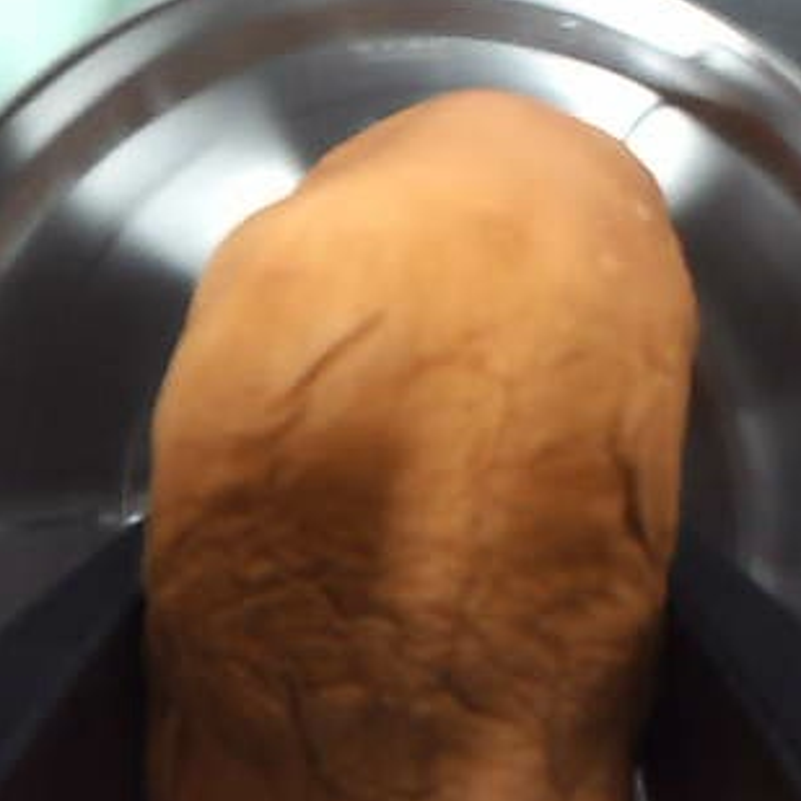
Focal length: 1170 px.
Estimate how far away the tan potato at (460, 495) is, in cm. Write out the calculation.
Actual size ≈ 4.5 cm
Edges: (154, 478), (676, 507)
Apparent size = √((676 − 154)² + (507 − 478)²) = 523 px
Depth = focal length × actual size ÷ apparent size = 1170 × 4.5 ÷ 523 = 10.1 cm
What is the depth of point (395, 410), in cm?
9.5
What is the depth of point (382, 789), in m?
0.09
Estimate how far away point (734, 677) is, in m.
0.08
